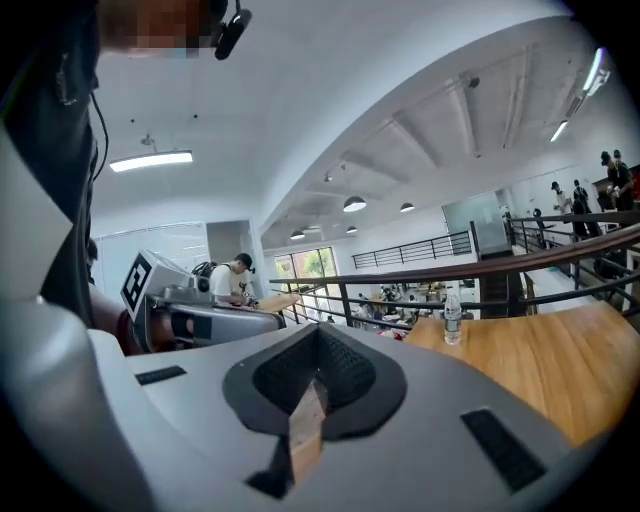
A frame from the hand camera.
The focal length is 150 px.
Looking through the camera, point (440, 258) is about 4.64 metres away.
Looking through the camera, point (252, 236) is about 2.86 metres away.
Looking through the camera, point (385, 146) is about 3.25 metres away.
